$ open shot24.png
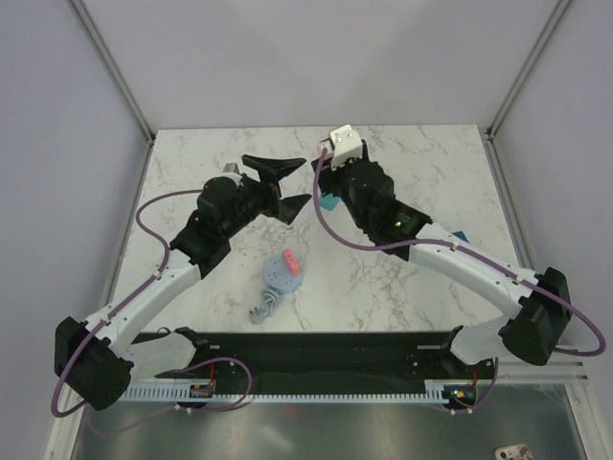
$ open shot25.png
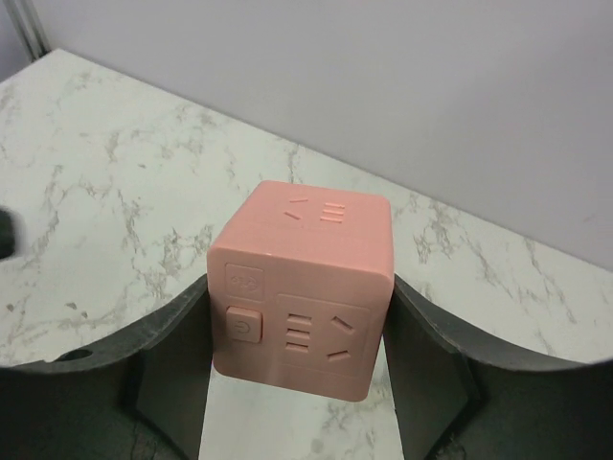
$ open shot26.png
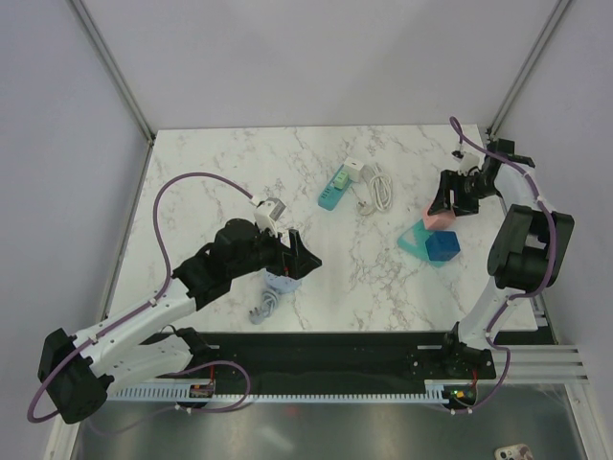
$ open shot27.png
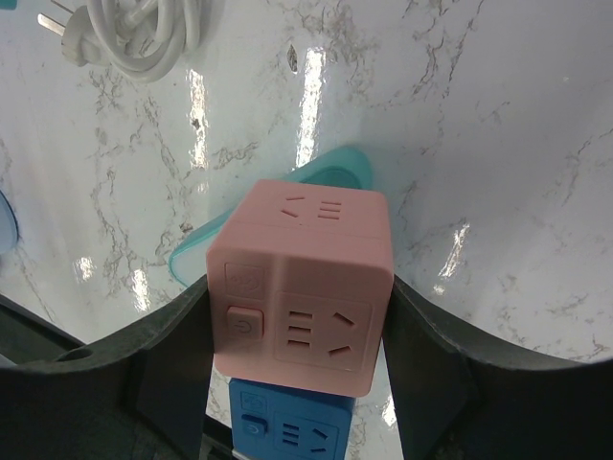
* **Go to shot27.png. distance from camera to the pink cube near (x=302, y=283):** 4.6 in
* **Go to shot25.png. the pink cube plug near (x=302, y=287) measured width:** 2.3 in
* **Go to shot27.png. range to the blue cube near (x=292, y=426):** 6.8 in
